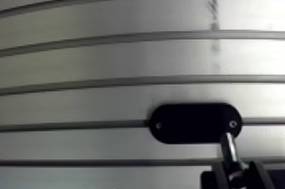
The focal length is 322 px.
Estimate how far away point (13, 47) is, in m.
0.343
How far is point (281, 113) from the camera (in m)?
0.360
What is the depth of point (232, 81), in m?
0.356
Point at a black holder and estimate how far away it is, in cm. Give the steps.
Position in the image: (196, 122)
Edges: (145, 123), (242, 123)
Apparent size = 242 − 145 = 97 px
Real size ≈ 10.9 cm
Distance = focal length × real size / apparent size = 322 × 10.9 / 97 = 36.2 cm
